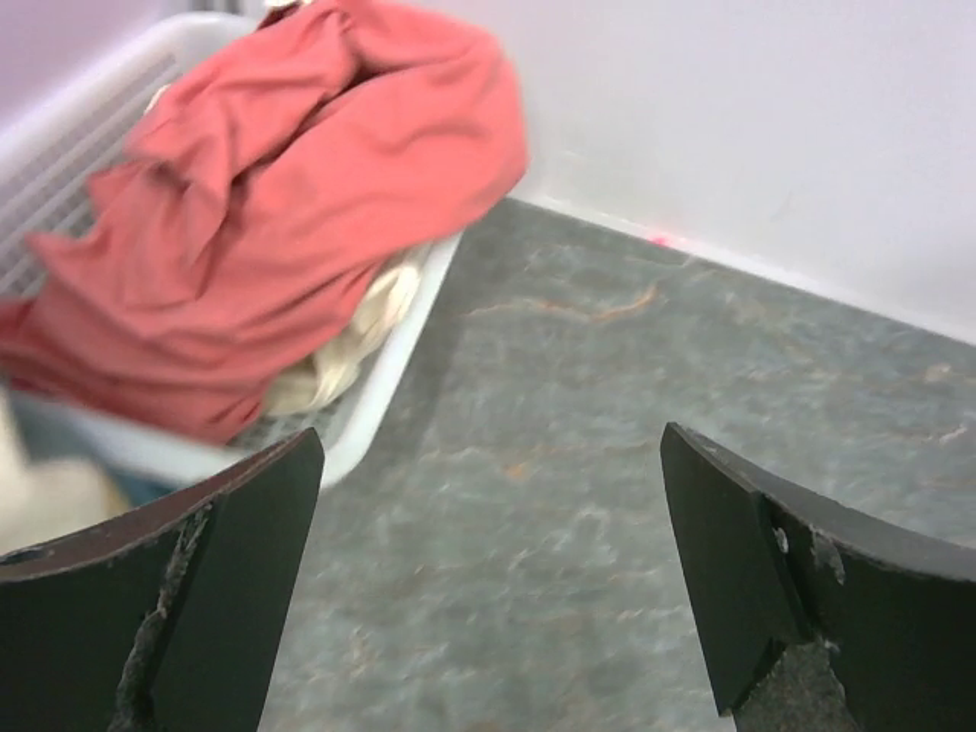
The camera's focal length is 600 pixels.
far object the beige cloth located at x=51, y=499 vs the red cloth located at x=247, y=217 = red cloth
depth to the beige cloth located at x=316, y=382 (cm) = 36
